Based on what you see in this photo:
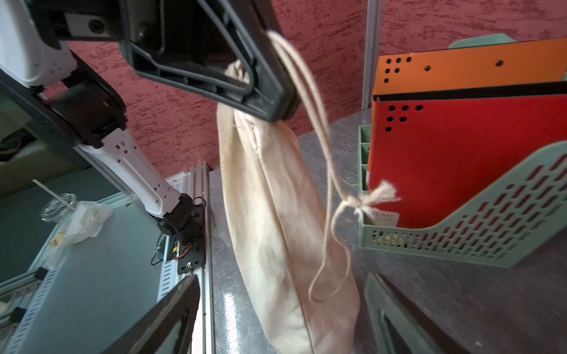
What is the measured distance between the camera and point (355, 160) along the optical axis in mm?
632

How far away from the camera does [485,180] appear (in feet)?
0.890

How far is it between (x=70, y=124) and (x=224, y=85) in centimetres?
33.7

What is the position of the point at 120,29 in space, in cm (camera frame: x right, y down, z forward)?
(-7.6, -6.4, 9.5)

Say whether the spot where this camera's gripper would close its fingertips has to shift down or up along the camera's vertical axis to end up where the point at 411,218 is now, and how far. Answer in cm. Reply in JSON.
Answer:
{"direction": "down", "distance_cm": 2.9}

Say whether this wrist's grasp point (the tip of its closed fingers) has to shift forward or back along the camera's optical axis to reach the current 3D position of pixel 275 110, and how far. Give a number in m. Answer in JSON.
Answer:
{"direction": "back", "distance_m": 0.022}

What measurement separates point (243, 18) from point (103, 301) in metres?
0.705

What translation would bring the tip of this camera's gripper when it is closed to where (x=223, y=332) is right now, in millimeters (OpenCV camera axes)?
(-115, 248, 305)

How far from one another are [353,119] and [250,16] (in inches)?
31.06

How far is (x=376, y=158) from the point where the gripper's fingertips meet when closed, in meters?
0.277

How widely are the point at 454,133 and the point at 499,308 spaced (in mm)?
309

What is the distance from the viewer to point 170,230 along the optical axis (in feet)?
1.548

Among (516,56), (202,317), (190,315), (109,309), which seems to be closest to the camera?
(190,315)

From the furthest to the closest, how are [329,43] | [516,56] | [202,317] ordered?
[329,43] → [202,317] → [516,56]

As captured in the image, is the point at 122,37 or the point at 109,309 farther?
the point at 109,309

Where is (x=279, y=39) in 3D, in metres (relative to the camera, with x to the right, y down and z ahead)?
(0.000, -0.045, 0.072)

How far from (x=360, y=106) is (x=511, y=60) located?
58.9cm

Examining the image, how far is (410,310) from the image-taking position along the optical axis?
0.233 feet

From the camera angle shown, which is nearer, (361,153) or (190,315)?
(190,315)

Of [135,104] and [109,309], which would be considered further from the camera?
[135,104]

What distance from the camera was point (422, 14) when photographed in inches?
20.55

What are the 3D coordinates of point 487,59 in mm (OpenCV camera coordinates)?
(307, -157, 294)

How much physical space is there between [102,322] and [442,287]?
0.737 m

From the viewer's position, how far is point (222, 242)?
21.27 inches

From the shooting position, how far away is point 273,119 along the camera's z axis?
0.076 metres

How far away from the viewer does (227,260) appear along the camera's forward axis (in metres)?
0.502

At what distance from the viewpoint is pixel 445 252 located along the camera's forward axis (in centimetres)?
38.1
